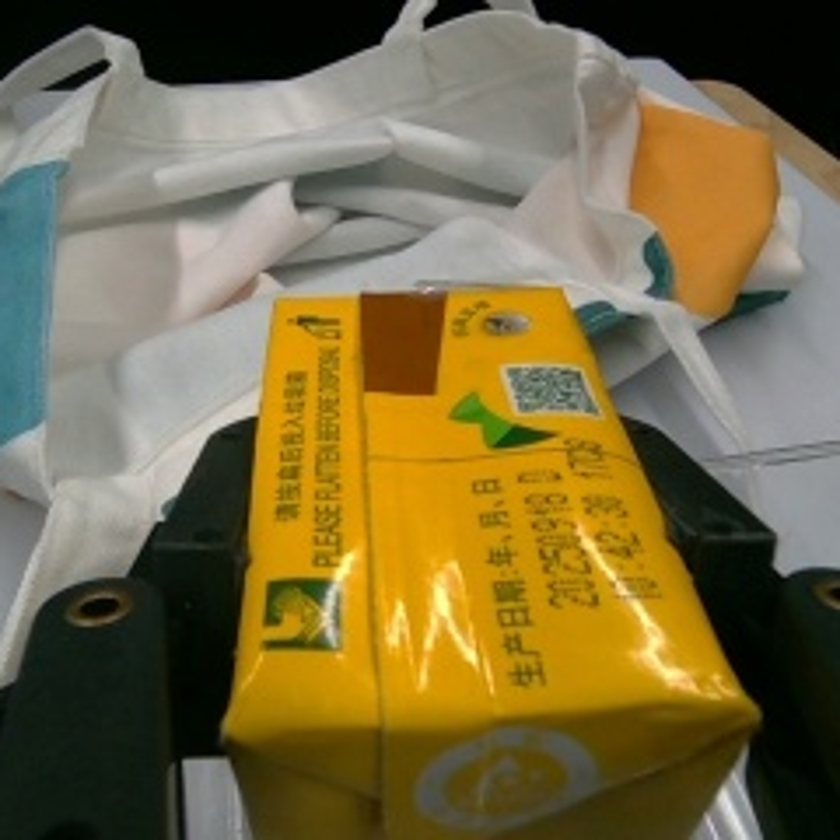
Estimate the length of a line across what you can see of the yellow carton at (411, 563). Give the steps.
True span ≈ 3.8 cm
Endpoints: (253, 563), (680, 563)
Apparent span = 680 - 253 = 427 px
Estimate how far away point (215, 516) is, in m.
0.07
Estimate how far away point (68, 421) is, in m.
0.20
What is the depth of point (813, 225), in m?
0.39
